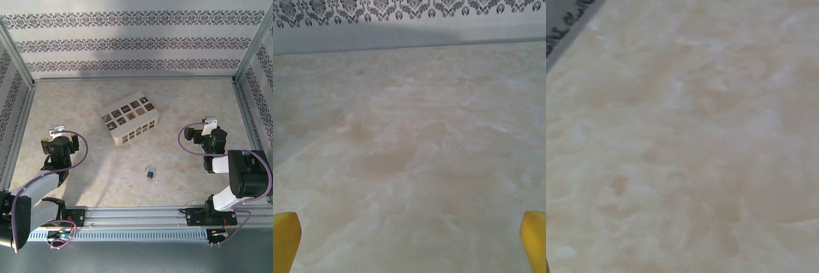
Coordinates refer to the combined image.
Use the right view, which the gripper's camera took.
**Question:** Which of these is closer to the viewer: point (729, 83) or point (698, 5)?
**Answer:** Checking point (729, 83) against point (698, 5), the one with less depth is point (729, 83).

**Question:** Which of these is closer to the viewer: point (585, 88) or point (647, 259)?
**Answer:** Checking point (585, 88) against point (647, 259), the one with less depth is point (647, 259).

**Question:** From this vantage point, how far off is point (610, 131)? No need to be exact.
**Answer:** From the lens, point (610, 131) is about 27 cm away.

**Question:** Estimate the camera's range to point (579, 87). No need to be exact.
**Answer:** Measured from the camera, point (579, 87) is 31 cm away.

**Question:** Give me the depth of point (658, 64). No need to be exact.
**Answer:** The distance between the lens and point (658, 64) is 30 cm.

